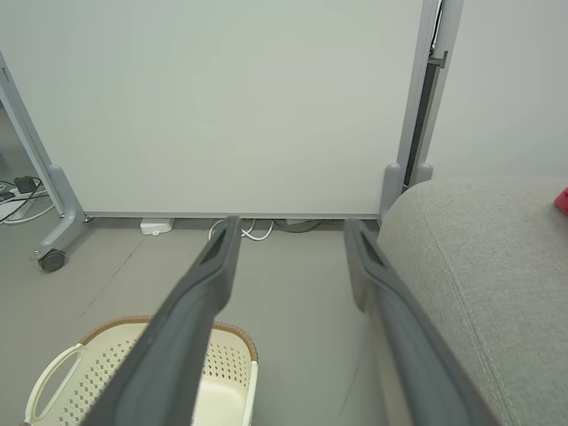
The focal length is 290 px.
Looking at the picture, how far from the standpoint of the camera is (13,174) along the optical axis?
1390 millimetres

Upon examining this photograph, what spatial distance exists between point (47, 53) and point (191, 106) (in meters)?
0.347

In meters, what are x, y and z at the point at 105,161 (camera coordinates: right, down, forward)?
(-0.494, -0.143, 0.803)

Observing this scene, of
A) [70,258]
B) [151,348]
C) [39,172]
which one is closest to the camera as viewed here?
[151,348]

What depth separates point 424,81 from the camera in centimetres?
62.4

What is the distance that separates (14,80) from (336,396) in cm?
102.0

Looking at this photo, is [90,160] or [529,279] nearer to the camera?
[529,279]

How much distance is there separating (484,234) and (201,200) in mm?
716

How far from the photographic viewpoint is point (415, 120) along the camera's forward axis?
66.9cm

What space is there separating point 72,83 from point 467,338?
0.907 m

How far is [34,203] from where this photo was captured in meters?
1.123

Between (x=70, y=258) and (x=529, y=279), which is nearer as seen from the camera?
(x=529, y=279)

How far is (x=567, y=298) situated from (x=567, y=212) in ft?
0.464

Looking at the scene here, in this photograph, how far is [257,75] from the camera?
642 mm

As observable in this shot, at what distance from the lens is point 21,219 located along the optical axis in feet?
3.410

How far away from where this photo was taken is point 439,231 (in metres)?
0.352

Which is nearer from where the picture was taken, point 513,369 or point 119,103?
point 513,369

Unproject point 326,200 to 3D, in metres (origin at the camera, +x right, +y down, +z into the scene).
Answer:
(0.119, -0.035, 0.816)

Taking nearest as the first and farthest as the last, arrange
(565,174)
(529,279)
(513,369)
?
(513,369)
(529,279)
(565,174)

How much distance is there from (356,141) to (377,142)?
5.2 centimetres

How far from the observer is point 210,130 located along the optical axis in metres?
0.725

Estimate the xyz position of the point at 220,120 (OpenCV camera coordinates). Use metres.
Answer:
(-0.156, -0.226, 0.710)

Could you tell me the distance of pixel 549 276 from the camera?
252mm
